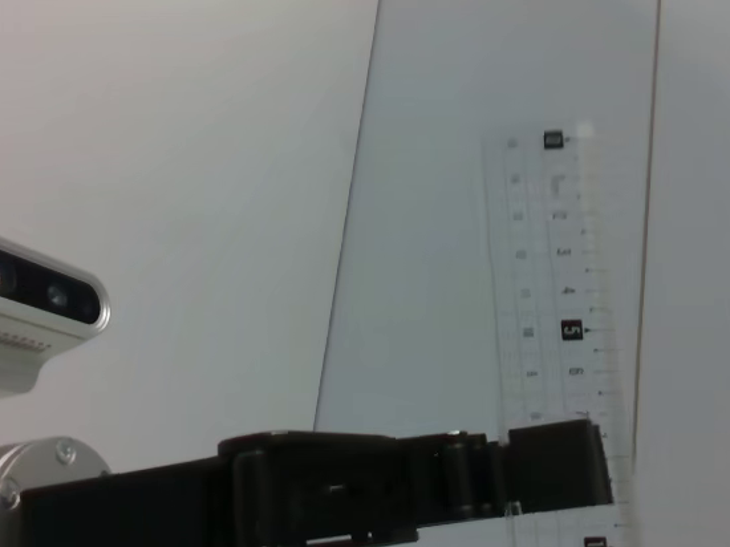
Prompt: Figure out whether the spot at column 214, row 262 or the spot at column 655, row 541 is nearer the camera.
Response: the spot at column 655, row 541

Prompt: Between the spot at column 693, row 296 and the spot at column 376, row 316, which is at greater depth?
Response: the spot at column 376, row 316

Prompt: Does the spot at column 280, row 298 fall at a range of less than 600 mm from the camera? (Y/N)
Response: N

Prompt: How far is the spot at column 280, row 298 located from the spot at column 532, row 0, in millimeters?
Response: roughly 377 mm

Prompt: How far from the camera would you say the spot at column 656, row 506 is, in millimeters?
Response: roughly 512 mm

